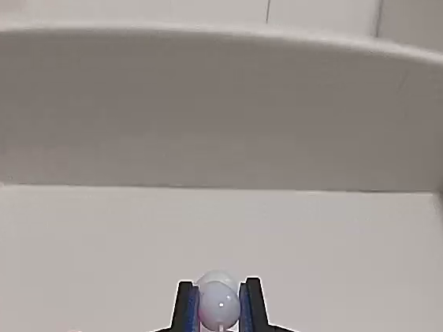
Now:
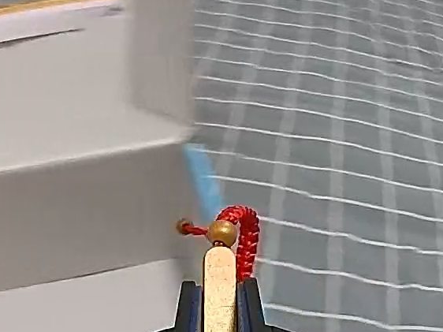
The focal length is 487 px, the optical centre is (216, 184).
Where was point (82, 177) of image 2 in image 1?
out of view
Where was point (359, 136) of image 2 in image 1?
out of view
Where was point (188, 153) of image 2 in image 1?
out of view
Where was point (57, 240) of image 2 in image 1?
[374, 145]
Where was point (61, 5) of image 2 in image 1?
out of view
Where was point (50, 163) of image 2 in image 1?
[434, 60]
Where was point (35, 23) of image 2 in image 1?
out of view
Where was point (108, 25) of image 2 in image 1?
out of view
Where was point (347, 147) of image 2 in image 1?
out of view
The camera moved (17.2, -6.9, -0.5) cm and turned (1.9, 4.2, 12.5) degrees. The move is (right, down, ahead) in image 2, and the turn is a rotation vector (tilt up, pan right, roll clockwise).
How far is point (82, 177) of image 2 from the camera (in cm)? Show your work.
Match in image 1: out of view, so can't triangulate
Depth by eye ≈ 26.4 cm
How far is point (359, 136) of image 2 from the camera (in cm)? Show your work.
Match in image 1: out of view, so can't triangulate
Depth by eye ≈ 46.4 cm
